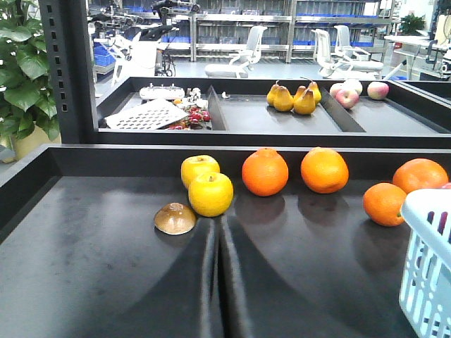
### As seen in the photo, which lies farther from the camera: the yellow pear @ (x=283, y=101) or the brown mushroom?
The yellow pear

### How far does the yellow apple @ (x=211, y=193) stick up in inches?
~2.4 inches

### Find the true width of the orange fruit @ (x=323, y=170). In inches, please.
~3.5 inches

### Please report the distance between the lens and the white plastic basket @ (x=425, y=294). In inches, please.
~14.7 inches

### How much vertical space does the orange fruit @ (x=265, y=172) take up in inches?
~3.2 inches

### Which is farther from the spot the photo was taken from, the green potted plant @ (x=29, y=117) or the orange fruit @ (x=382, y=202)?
The green potted plant

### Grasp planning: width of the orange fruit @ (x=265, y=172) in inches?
~3.6 inches

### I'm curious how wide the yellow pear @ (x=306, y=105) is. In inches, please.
~3.0 inches

